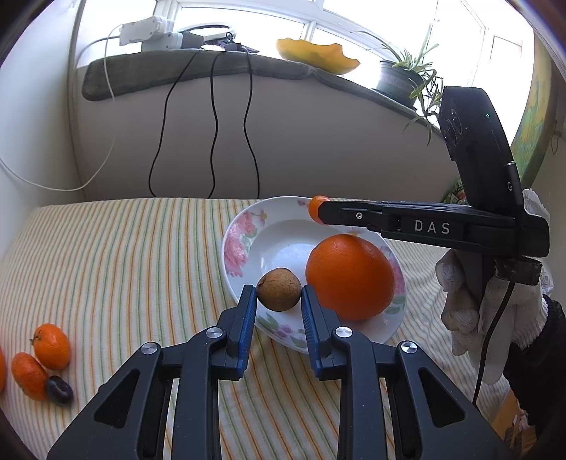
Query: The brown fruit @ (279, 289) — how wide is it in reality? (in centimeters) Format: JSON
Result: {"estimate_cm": 2.4}
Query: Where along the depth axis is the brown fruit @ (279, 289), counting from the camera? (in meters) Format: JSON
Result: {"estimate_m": 0.112}
